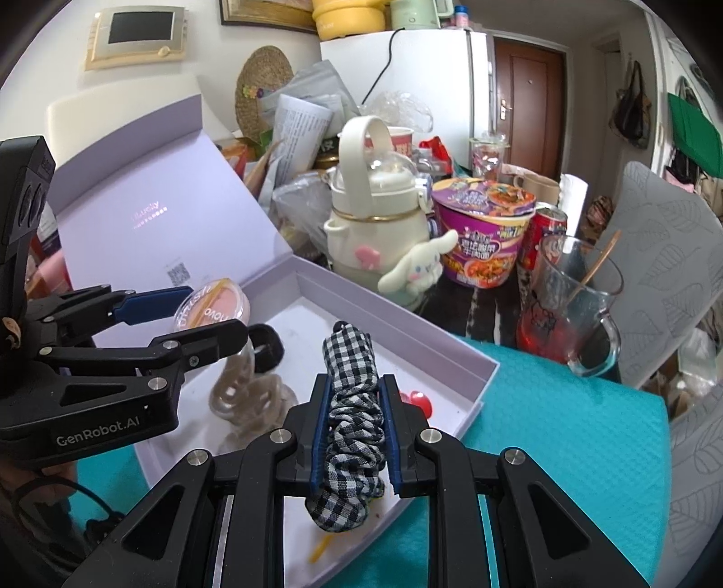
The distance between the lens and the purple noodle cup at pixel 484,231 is 26.0 cm.
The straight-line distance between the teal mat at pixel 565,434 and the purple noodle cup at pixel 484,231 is 21.0 cm.
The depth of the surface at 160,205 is 22.4 cm.
